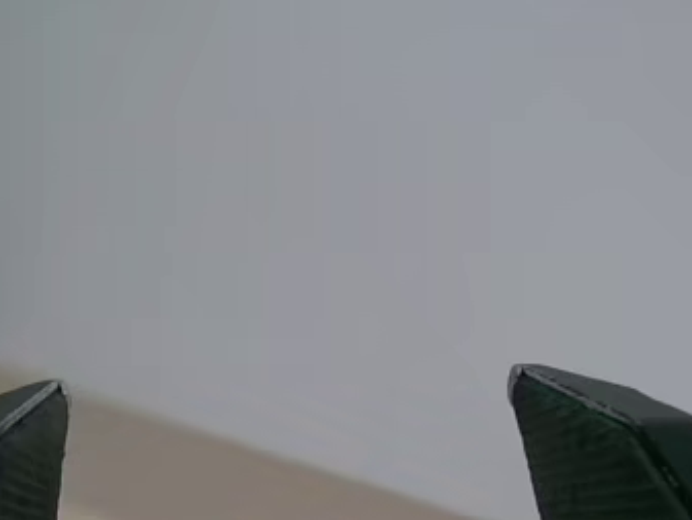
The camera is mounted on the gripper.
Does the point at (545, 508) fall at a range of less than 7 centimetres from the camera? (yes/no) -> no
Distance of the point at (5, 414) from the lens? A rough figure will do. Spell it out. -> eight centimetres
Please compute the straight-line distance between the point at (27, 403) and the point at (545, 508). A rough figure will do. Spell it out. -> six centimetres
I'd like the distance from the camera to the point at (557, 414). A rough figure will do. Spell it out. -> nine centimetres
How long would a straight line from the point at (571, 387) to the point at (5, 414) be? A rough figure will do. Spell it out. -> six centimetres
Report the depth value at the point at (571, 387). A rough figure will do. Spell it out. -> nine centimetres
How far off is the point at (27, 403) from whoever took this picture? A rough figure will do. Spell it out. -> eight centimetres
